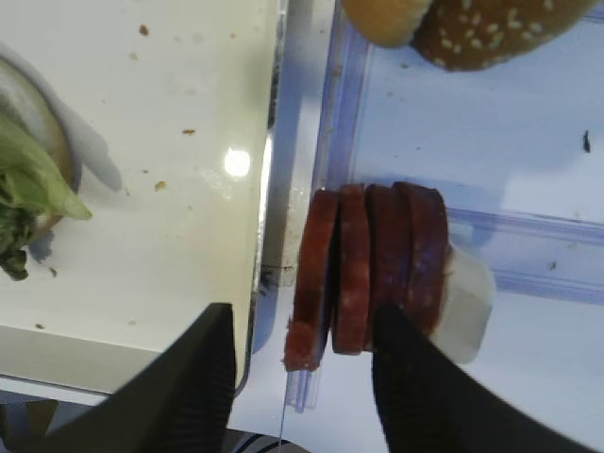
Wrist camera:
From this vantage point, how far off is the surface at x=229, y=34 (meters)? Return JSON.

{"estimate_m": 0.180}

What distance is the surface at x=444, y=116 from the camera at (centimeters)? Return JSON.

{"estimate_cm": 18.5}

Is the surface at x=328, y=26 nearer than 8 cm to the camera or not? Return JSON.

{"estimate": false}

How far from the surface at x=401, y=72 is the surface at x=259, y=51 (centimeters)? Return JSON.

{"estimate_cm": 5.6}

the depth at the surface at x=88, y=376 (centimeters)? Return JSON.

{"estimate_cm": 23.0}

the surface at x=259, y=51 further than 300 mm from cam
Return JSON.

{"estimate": false}

